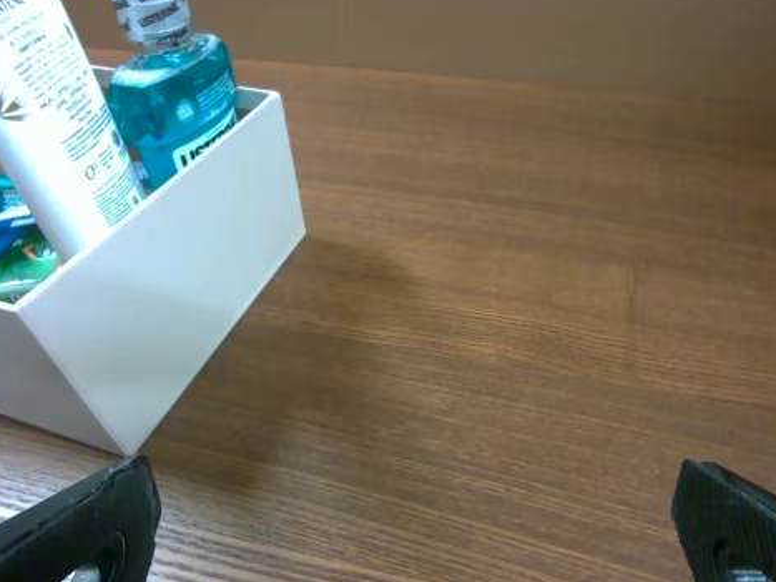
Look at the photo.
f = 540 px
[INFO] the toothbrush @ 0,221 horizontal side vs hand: left
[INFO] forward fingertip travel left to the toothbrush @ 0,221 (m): 0.200
